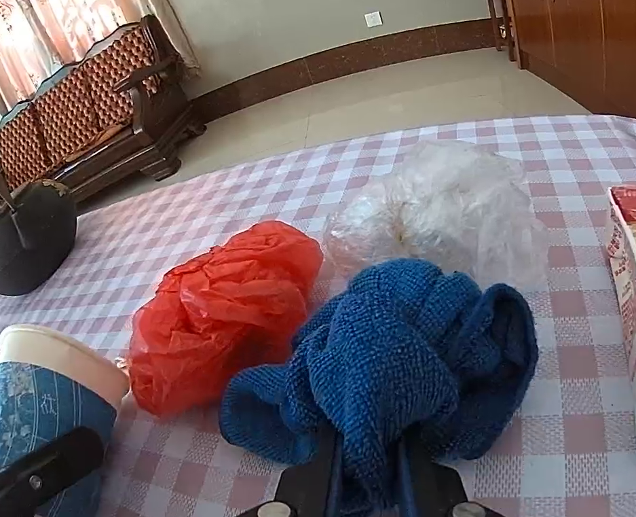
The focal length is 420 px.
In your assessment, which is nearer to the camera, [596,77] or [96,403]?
[96,403]

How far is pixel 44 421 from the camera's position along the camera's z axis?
136mm

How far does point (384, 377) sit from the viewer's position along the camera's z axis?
9.6 cm

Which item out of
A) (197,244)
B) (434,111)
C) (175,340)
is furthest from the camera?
(434,111)

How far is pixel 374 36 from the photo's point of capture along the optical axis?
2205 millimetres

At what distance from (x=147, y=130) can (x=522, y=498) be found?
2.121 meters

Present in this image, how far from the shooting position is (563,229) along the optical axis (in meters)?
0.179

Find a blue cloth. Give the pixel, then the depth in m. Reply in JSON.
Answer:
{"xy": [395, 357], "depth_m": 0.099}

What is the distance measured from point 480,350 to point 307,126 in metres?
1.821

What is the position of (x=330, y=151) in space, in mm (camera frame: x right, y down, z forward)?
(9, -88, 337)

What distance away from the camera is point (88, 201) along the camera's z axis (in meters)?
2.234

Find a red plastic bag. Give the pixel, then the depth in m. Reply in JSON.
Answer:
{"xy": [225, 310], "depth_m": 0.146}

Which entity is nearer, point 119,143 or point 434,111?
point 434,111

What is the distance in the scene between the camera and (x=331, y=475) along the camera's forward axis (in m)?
0.082

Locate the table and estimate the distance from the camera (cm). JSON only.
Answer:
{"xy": [565, 501], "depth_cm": 9.2}

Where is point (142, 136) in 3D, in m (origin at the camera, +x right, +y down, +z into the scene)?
(-0.858, -0.614, 1.861)

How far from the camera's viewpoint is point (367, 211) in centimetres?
17.1

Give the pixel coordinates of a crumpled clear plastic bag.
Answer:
(442, 208)

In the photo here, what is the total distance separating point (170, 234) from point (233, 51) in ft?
7.711

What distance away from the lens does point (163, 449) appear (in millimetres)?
165

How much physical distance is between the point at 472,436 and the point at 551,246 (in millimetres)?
110
